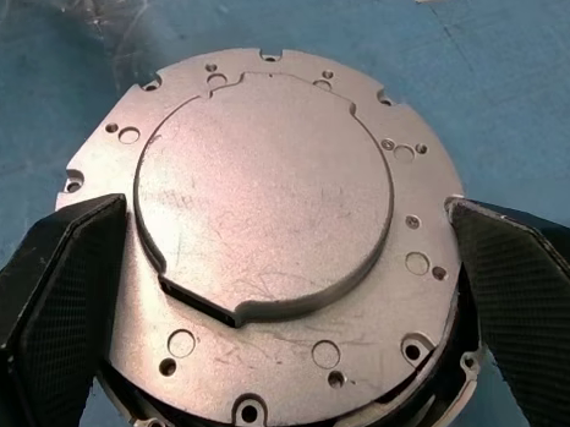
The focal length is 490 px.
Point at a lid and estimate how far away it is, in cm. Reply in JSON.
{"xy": [264, 195], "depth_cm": 9.4}
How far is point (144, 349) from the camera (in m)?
0.081
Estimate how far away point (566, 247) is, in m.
0.071
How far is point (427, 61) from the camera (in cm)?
18.9
